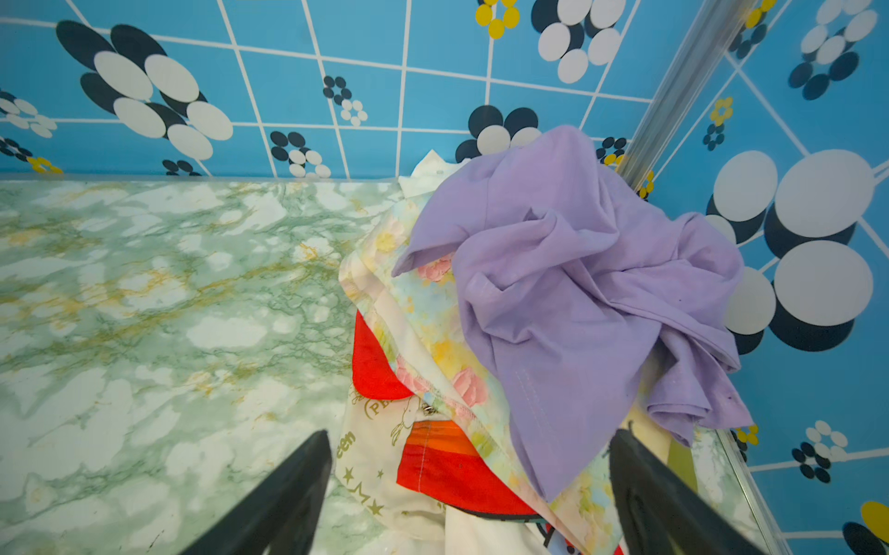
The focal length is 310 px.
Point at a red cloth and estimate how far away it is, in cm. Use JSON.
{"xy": [375, 366], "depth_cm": 32.5}
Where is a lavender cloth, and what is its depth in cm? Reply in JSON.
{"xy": [577, 288], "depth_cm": 25.4}
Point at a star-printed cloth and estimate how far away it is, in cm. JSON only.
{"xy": [375, 461], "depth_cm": 29.4}
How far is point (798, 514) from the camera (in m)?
0.318
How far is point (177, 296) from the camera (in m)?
0.381
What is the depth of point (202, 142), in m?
0.481
